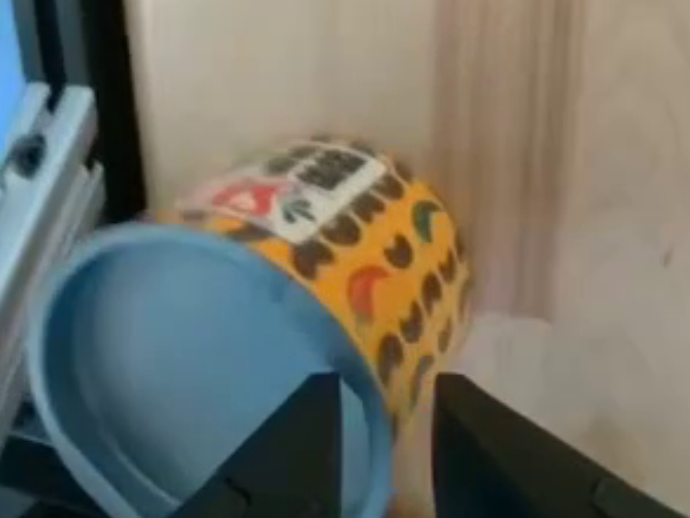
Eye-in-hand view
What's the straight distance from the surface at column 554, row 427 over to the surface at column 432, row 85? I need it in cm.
approximately 7.4cm

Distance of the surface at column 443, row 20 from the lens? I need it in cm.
approximately 13.8cm

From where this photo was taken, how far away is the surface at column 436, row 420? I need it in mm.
approximately 85mm

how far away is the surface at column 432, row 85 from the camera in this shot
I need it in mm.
approximately 143mm

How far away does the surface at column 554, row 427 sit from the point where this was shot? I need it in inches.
approximately 6.3in

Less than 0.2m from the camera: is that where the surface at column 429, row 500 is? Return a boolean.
true

